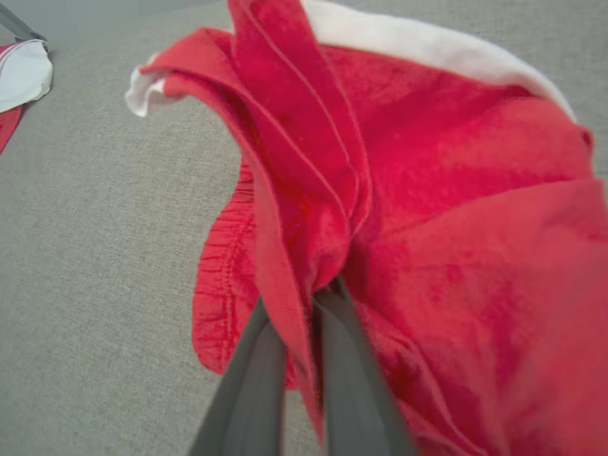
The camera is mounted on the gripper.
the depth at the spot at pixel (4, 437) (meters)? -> 0.196 m.
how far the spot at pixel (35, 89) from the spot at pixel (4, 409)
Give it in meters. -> 0.320 m.
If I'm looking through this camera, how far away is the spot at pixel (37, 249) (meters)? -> 0.232 m.
